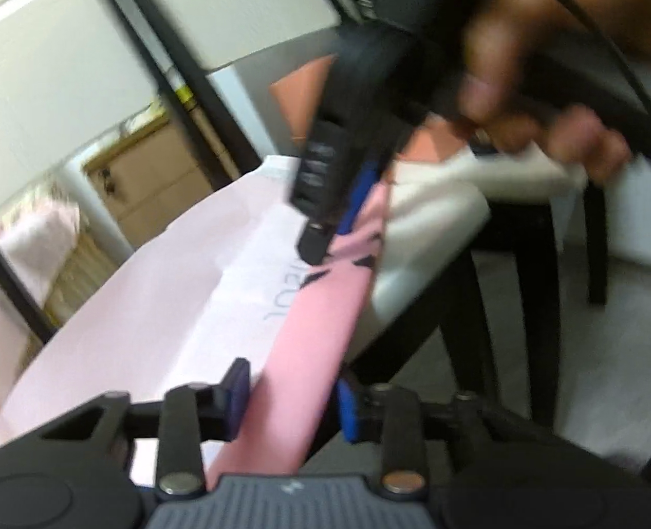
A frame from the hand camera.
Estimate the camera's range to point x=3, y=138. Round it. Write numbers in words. thirty-three centimetres
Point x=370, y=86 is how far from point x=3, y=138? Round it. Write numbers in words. forty-eight centimetres
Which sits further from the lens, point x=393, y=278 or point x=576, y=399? point x=576, y=399
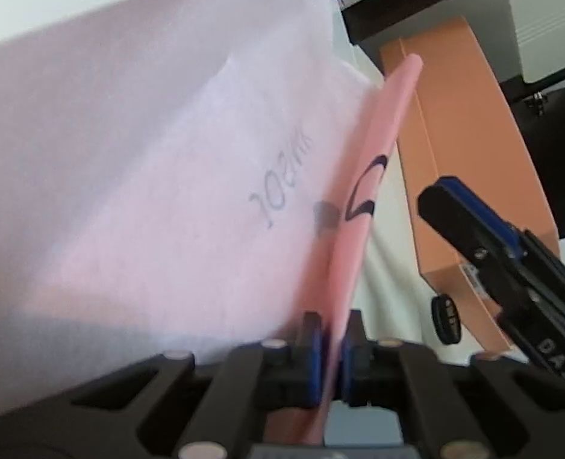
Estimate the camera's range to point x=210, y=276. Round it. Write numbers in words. thirteen centimetres
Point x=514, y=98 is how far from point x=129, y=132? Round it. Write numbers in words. sixty-seven centimetres
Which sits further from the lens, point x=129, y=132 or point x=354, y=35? point x=354, y=35
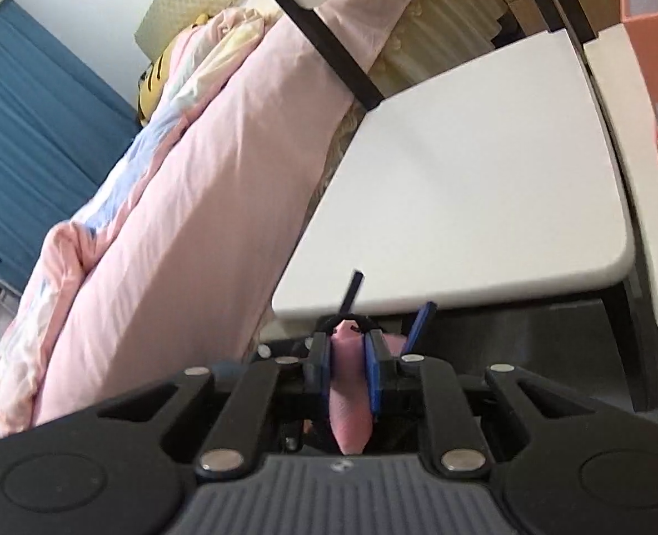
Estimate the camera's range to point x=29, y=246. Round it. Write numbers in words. two hundred thirty-eight centimetres
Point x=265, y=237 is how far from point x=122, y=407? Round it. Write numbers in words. forty-seven centimetres
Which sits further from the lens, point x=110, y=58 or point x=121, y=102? point x=121, y=102
